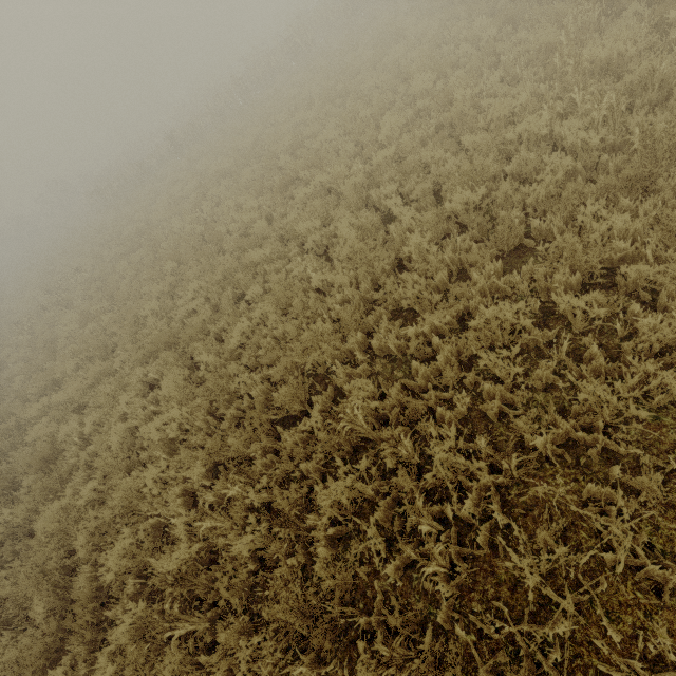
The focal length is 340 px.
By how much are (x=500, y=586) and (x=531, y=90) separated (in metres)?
8.50

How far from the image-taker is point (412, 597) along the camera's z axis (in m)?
3.20

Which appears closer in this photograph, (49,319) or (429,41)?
(429,41)

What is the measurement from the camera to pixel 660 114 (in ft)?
15.4

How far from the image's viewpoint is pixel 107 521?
208 inches

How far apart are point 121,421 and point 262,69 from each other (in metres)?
25.3

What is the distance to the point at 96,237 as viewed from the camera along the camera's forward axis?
68.2 ft

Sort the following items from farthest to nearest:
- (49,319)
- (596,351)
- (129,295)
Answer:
1. (49,319)
2. (129,295)
3. (596,351)

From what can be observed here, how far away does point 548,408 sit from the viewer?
11.0ft

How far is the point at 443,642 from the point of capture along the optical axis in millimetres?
2908

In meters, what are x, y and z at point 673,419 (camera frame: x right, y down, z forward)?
(3.00, 0.73, 3.02)

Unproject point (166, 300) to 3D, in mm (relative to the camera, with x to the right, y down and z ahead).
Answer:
(-4753, -1038, 9359)

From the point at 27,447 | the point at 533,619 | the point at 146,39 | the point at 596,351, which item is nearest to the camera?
the point at 533,619

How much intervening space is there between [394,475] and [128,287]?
11858mm

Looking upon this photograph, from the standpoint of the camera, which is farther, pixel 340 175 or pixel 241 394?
pixel 340 175

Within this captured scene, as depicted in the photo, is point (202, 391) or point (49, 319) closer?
point (202, 391)

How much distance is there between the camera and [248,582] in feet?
13.1

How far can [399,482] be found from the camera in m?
3.43

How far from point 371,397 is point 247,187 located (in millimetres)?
10804

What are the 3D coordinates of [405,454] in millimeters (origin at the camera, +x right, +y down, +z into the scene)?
(729, 1269, 3676)

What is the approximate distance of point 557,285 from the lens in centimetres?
389

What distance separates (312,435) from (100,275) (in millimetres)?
14260
